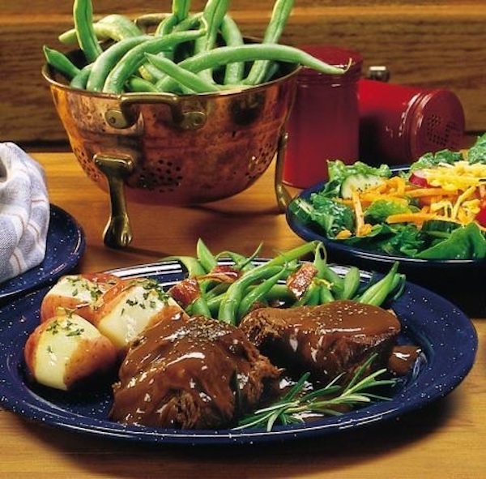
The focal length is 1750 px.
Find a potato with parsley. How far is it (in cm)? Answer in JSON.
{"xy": [134, 310], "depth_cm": 96.3}
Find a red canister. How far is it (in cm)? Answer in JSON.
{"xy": [323, 118], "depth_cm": 132.0}
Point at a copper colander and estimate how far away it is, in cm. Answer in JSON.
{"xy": [174, 143], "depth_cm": 116.5}
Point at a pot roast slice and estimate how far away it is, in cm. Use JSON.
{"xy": [189, 376], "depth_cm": 88.0}
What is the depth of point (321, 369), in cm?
92.9
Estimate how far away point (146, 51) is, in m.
1.191
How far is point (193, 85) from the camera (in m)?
1.166
